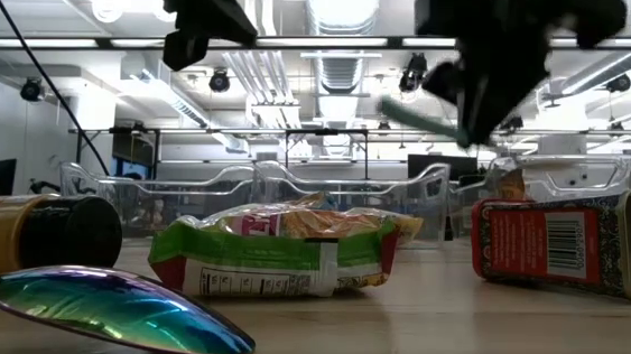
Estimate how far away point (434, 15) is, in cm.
30.6
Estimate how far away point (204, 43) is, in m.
0.485
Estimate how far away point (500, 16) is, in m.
0.294
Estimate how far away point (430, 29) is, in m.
0.329
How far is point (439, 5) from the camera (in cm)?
29.3
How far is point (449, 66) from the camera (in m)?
0.376
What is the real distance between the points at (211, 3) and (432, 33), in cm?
23.2
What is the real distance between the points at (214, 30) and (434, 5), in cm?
24.4
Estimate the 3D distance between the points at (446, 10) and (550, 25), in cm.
7.7
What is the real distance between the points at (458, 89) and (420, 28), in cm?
6.5
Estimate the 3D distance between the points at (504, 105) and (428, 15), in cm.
9.8
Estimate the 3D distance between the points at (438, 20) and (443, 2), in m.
0.023
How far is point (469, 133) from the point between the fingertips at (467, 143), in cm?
1.1
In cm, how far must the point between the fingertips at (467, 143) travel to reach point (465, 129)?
1.4
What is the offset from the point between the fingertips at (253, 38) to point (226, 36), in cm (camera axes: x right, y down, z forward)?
-3.0, -0.1, -0.3
